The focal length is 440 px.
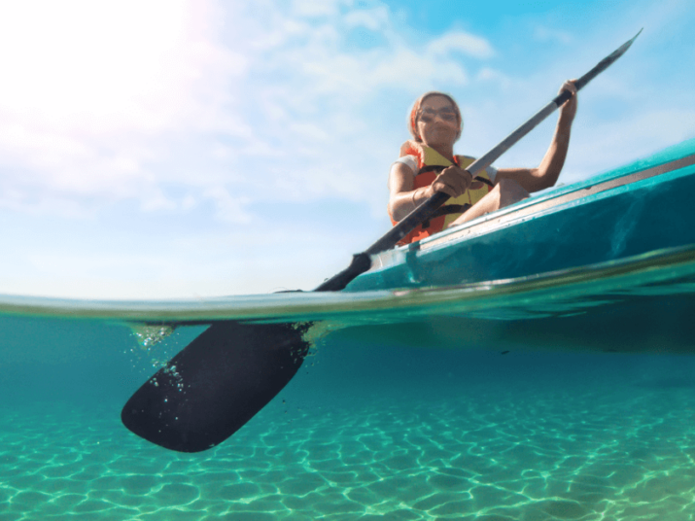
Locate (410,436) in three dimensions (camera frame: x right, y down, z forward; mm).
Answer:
(1236, 3400, 8404)

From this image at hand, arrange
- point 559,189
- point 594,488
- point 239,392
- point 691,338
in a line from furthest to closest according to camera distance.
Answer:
1. point 691,338
2. point 594,488
3. point 239,392
4. point 559,189

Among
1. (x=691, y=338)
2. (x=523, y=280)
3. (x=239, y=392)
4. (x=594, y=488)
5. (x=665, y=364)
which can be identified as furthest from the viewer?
(x=665, y=364)

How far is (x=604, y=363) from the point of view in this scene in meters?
19.0

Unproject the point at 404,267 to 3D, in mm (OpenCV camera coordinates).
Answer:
(497, 62, 3723)

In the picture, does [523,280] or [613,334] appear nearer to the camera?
[523,280]

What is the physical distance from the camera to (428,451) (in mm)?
6974

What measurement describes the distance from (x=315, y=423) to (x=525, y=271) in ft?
32.8

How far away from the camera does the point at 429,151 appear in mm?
4279

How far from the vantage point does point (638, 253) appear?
2631 mm

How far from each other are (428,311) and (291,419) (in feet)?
30.1

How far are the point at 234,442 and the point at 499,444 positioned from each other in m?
5.05

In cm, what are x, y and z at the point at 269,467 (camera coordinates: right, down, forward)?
(-111, 300, 647)

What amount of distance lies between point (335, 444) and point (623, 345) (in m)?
5.27

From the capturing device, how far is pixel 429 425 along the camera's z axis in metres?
9.91

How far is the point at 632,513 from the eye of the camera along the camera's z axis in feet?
13.5

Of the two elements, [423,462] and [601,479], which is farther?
[423,462]

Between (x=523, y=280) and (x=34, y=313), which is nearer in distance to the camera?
(x=523, y=280)

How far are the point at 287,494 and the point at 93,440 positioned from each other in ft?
23.8

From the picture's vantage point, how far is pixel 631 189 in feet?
7.90

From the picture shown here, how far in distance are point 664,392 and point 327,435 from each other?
40.4 ft

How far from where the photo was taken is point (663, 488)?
185 inches

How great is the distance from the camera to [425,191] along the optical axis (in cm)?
383
